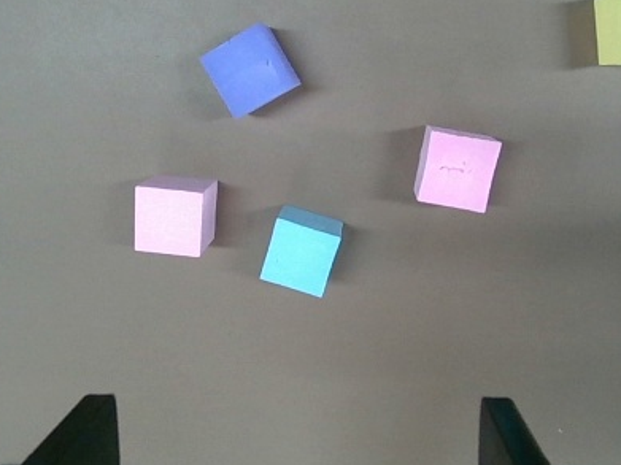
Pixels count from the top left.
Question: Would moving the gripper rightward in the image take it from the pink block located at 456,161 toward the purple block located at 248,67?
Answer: no

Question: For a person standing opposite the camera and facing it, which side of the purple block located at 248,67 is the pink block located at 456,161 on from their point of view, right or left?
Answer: left

